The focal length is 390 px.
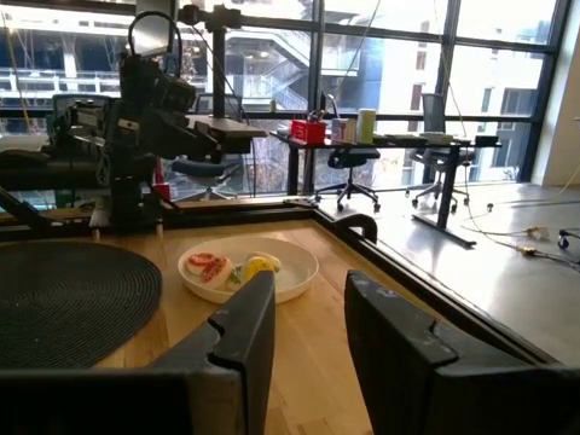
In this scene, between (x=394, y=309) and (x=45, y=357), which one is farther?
(x=45, y=357)

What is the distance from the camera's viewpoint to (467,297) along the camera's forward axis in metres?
2.205

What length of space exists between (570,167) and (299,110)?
3.271 m

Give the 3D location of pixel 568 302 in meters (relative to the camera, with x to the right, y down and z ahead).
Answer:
(1.526, 0.468, 2.193)

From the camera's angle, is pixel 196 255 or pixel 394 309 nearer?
pixel 394 309

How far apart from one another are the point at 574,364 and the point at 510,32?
3559mm

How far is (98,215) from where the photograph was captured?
0.697m

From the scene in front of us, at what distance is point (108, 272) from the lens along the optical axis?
1.758 ft

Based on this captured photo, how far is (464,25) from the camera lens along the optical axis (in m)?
3.829

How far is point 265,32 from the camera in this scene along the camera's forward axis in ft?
10.741

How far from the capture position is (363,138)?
252.9 cm

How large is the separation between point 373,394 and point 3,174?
3.322 feet

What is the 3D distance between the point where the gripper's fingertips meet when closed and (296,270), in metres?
0.457

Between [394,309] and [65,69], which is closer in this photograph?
[394,309]

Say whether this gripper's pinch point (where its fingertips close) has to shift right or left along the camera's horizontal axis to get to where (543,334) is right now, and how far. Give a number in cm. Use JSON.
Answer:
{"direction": "right", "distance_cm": 119.3}

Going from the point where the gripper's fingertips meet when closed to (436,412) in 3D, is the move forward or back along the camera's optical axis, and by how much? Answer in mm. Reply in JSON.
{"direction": "back", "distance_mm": 52}

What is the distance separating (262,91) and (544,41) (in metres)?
3.093

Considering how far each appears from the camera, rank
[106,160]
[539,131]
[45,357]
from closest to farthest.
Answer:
[45,357], [106,160], [539,131]

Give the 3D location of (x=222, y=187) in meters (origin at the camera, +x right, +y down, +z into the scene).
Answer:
(-0.574, -0.251, 3.320)

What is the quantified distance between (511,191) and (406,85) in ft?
5.918

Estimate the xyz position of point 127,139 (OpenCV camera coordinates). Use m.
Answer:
(-0.229, -0.110, 0.542)

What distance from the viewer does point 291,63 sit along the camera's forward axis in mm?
3411

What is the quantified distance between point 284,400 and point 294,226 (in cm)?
46.1

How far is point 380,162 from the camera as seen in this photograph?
12.288 ft

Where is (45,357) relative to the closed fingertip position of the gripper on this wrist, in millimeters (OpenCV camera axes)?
(-239, 114, 251)

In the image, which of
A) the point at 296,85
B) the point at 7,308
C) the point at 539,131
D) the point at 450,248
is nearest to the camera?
the point at 7,308

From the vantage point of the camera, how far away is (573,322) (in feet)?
6.581
